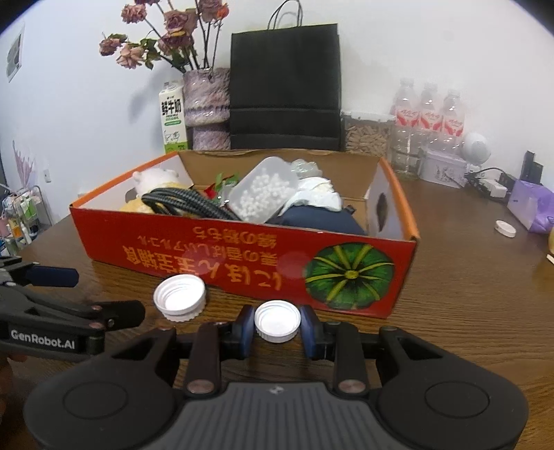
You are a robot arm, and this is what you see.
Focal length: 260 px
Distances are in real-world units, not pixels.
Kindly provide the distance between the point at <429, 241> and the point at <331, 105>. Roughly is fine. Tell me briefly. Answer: My estimate is 36 centimetres.
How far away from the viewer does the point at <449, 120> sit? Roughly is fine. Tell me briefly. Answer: 45 centimetres, roughly.
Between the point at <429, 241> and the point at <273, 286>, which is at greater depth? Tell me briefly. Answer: My answer is the point at <429, 241>.
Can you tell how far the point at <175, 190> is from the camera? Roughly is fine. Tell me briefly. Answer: 16 centimetres from the camera.
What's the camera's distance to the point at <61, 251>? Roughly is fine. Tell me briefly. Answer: It's 28 centimetres away.
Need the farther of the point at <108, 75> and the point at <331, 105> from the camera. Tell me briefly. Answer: The point at <108, 75>, it's more distant.
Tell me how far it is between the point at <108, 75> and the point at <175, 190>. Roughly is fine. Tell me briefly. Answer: About 98 centimetres.
